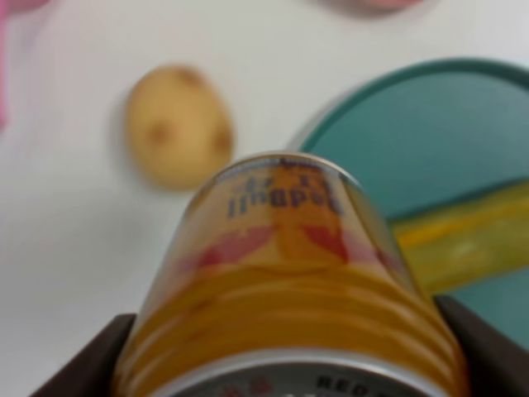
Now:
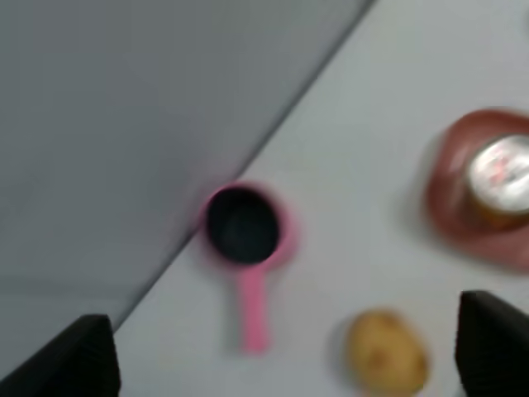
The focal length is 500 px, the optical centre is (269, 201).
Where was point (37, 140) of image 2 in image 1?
out of view
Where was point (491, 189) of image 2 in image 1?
out of view
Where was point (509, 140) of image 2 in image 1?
out of view
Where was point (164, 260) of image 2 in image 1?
out of view
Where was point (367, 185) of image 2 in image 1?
out of view
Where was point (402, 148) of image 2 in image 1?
out of view
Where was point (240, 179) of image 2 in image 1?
out of view
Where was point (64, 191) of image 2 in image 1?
out of view
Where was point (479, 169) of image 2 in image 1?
out of view
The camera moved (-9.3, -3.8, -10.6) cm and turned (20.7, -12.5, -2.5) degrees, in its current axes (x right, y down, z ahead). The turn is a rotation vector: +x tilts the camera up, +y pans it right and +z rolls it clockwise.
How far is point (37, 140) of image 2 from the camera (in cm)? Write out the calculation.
Match in image 1: out of view, so can't triangulate
Estimated depth ≈ 32.6 cm
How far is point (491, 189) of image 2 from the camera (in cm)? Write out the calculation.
Match in image 1: out of view, so can't triangulate
Estimated depth ≈ 41.0 cm
